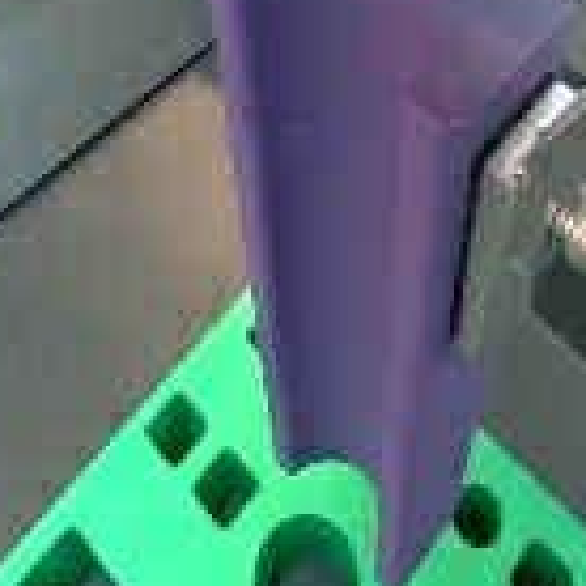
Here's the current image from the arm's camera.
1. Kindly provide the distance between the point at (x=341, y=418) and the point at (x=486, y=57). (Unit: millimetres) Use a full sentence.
Going straight from the point at (x=341, y=418) to the point at (x=486, y=57) covers 120 millimetres.
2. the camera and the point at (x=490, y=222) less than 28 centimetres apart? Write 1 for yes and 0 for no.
1
